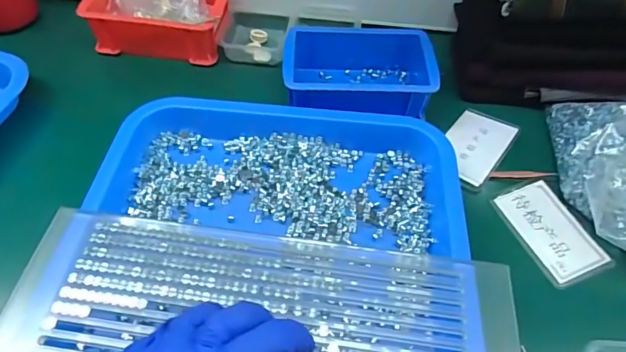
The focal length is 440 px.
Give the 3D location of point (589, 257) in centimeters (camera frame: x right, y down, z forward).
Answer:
(22.9, 6.7, 36.6)

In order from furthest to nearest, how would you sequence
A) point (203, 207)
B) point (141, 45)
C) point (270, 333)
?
1. point (141, 45)
2. point (203, 207)
3. point (270, 333)

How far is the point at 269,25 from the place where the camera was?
1.774ft

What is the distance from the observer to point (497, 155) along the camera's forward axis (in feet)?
1.393

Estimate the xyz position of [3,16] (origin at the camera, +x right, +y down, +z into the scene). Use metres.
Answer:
(-0.348, -0.179, 0.497)

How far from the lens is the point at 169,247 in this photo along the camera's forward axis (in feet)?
1.052

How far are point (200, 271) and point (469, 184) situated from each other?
25.4 cm

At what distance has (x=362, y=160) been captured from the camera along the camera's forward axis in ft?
1.382

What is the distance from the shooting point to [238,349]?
0.215 meters

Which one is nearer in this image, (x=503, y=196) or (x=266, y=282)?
(x=266, y=282)

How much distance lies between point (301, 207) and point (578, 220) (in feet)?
0.808

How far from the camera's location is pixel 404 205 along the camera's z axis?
1.269 ft

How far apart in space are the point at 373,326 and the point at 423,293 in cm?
4.6

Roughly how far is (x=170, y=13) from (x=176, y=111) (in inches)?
5.94

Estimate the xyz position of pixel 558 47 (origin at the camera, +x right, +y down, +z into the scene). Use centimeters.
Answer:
(23.5, -12.3, 42.3)

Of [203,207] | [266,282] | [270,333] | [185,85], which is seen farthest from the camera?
[185,85]

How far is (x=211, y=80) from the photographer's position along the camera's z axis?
56.7 cm

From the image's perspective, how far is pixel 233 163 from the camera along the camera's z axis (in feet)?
1.356

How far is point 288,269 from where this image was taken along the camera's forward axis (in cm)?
34.9

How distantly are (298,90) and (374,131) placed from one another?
3.27 inches

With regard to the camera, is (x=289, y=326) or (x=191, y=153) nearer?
(x=289, y=326)

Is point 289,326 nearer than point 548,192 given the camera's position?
Yes

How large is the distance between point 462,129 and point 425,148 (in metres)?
0.063
